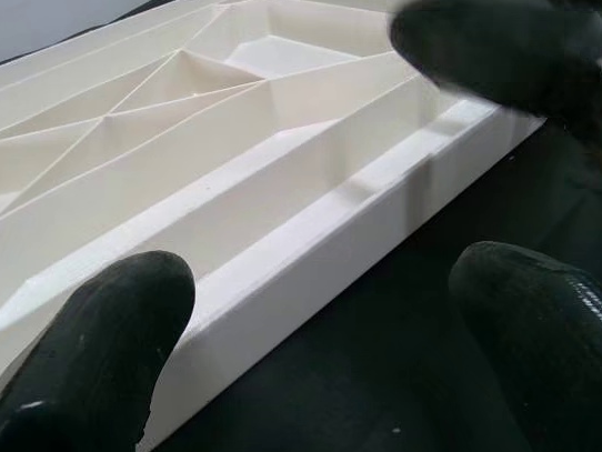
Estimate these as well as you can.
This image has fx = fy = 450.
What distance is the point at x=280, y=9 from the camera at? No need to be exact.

I'd say 13 inches.

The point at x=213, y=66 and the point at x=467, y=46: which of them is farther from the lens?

I think the point at x=213, y=66.

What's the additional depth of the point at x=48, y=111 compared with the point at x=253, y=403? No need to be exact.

by 4 inches

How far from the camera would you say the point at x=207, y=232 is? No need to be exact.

About 6 inches from the camera.

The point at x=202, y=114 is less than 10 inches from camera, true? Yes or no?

Yes.

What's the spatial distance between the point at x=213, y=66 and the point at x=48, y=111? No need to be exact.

Roughly 4 inches in a straight line.

